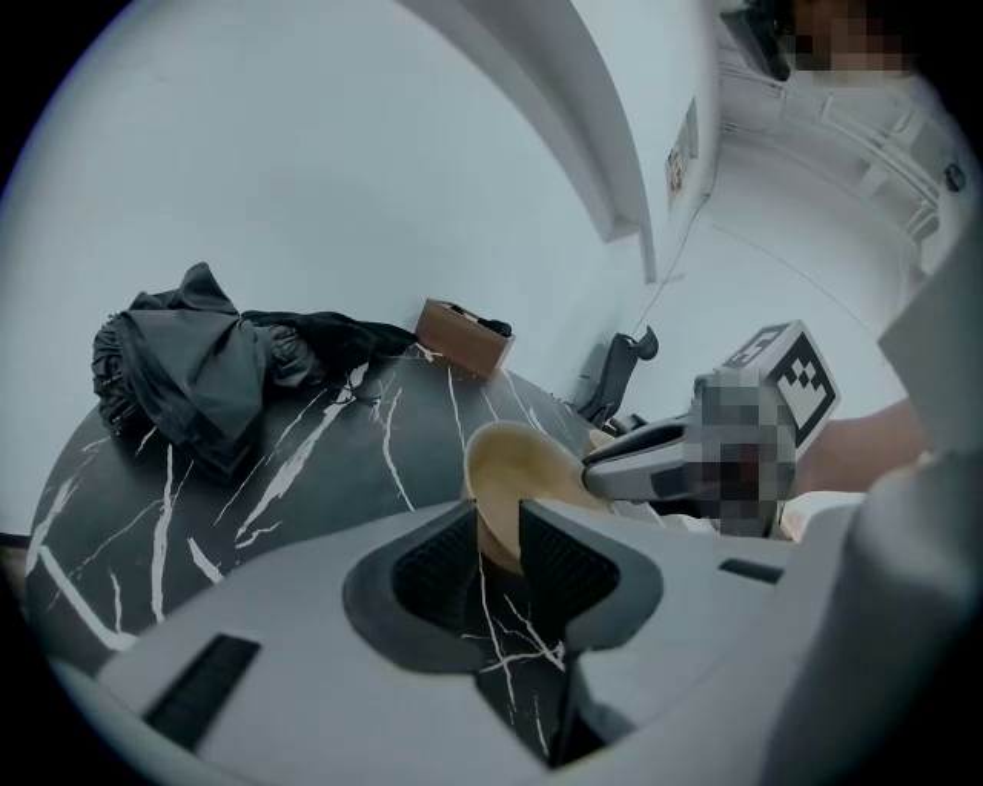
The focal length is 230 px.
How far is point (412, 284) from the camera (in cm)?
47.1
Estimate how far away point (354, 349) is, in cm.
24.1
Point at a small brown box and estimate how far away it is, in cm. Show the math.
Location: (466, 343)
Edges: (421, 316), (503, 359)
Size in pixels = sqrt((503 - 421)^2 + (359 - 316)^2) = 93 px
True size ≈ 20.1 cm
Distance = focal length * true size / size in pixels = 230 * 20.1 / 93 = 49.7 cm
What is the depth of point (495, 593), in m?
0.133
